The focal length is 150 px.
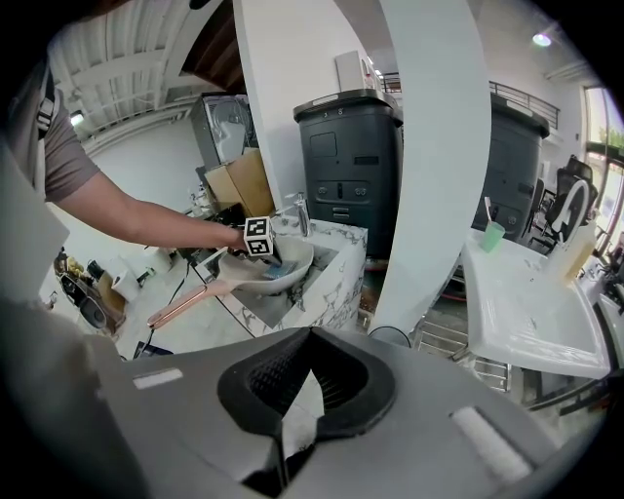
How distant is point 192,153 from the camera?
207.6 centimetres

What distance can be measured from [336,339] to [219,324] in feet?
4.915

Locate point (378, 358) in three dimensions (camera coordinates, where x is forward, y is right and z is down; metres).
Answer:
(0.061, 0.033, 0.054)

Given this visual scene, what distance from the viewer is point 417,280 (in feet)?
1.516

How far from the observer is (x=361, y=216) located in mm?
807

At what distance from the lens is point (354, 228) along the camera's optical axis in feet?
1.663

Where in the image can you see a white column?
(434, 145)

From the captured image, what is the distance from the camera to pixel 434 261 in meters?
0.392

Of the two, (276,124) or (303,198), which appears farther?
(276,124)

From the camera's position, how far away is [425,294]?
468mm

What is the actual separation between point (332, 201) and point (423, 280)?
0.629m

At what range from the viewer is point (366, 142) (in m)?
0.575

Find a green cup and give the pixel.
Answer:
(493, 236)

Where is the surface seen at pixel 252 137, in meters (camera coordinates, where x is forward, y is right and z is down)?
(1.403, -0.711, -1.342)

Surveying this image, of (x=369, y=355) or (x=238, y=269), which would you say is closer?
(x=369, y=355)

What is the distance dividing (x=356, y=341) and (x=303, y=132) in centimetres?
96.4

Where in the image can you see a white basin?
(531, 312)

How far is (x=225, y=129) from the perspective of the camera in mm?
1155

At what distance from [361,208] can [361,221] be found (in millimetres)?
83

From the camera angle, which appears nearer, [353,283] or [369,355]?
[369,355]

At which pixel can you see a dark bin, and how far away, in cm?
[352,166], 67.1 cm
